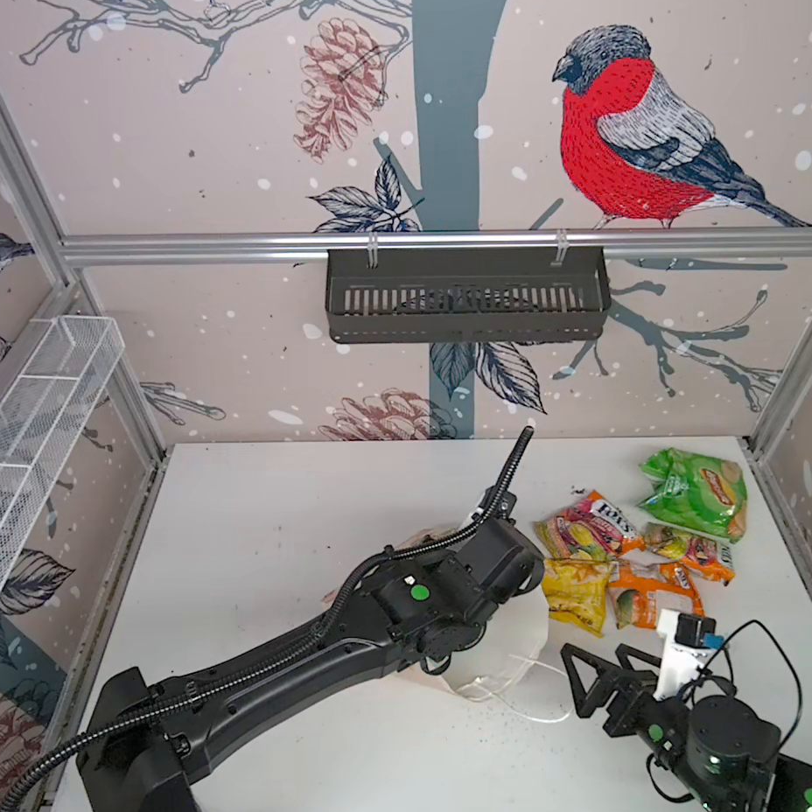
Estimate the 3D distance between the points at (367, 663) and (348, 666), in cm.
1.4
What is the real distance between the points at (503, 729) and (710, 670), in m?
0.340
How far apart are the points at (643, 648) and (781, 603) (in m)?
0.247
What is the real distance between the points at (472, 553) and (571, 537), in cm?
51.6
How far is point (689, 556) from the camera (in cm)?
97.5
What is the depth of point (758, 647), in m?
0.965
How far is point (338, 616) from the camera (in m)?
0.500
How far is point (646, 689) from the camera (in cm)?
62.3
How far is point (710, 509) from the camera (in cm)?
105.5
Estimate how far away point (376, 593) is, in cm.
52.8
